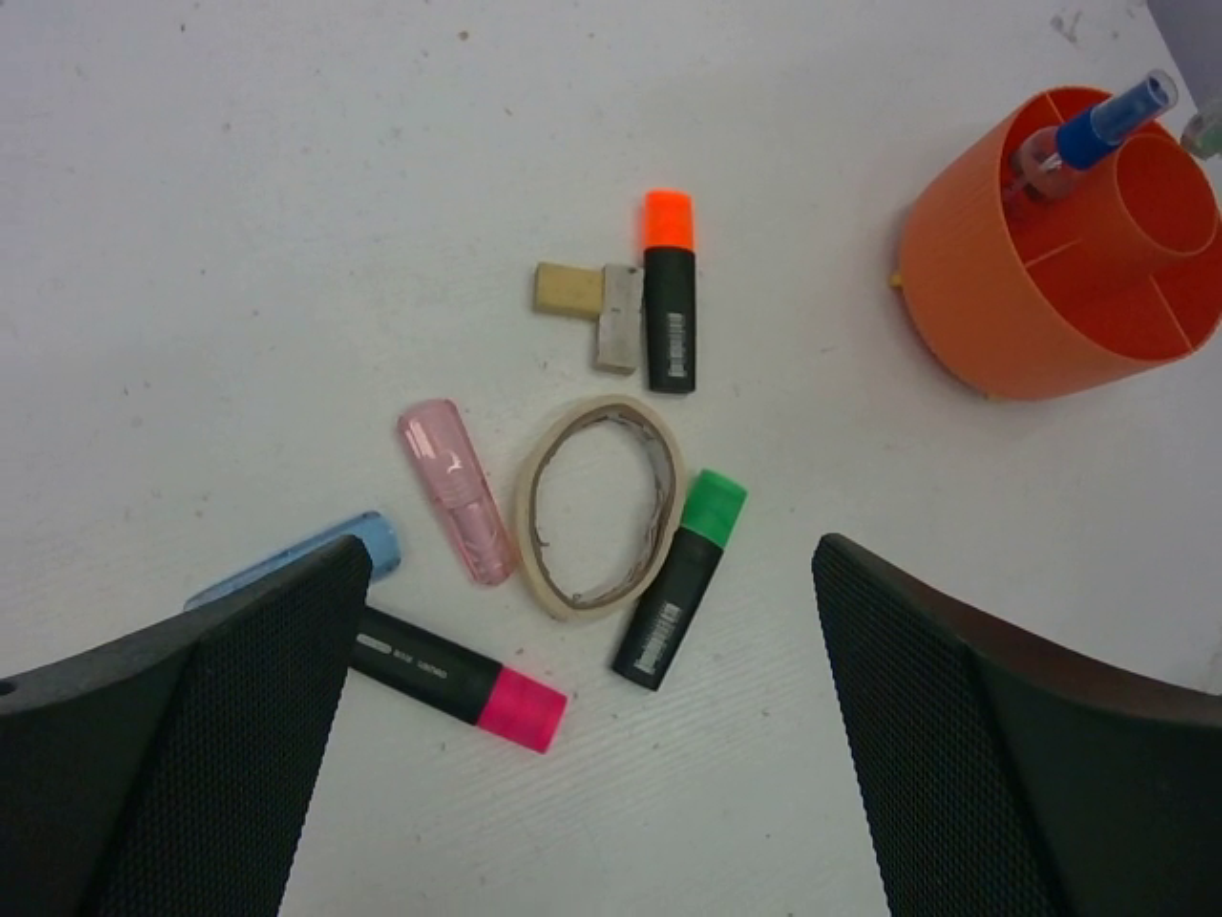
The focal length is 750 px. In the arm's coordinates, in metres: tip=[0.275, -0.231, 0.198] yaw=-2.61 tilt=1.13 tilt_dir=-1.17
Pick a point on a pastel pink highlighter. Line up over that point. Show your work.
Pastel pink highlighter: pixel (447, 467)
Spot straight below the gripper: (477, 630)
Error right in the image ≈ -0.018 m
Error up in the image ≈ 0.068 m
Image right, in the arm's axes = (cos(yaw), sin(yaw)) = (cos(-2.61), sin(-2.61)) = (-0.862, -0.507)
Image up, in the arm's axes = (-sin(yaw), cos(yaw)) = (0.507, -0.862)
Move = error right × image right + error up × image up = -0.018 × (-0.862, -0.507) + 0.068 × (0.507, -0.862) = (0.050, -0.049) m
Target = tip + move = (0.275, -0.231) + (0.050, -0.049) = (0.325, -0.280) m
Distance to move = √(0.050² + (-0.049)²) = 0.070 m
Lined up before moving (within 0.02 m)? 0.070 ≥ 0.02, so no
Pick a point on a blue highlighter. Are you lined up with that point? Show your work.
Blue highlighter: pixel (379, 526)
Spot straight below the gripper: (477, 630)
Error right in the image ≈ -0.044 m
Error up in the image ≈ 0.041 m
Image right, in the arm's axes = (cos(yaw), sin(yaw)) = (cos(-2.61), sin(-2.61)) = (-0.862, -0.507)
Image up, in the arm's axes = (-sin(yaw), cos(yaw)) = (0.507, -0.862)
Move = error right × image right + error up × image up = -0.044 × (-0.862, -0.507) + 0.041 × (0.507, -0.862) = (0.059, -0.013) m
Target = tip + move = (0.275, -0.231) + (0.059, -0.013) = (0.334, -0.244) m
Distance to move = √(0.059² + (-0.013)²) = 0.060 m
Lined up (within 0.02 m)? 0.060 ≥ 0.02, so no
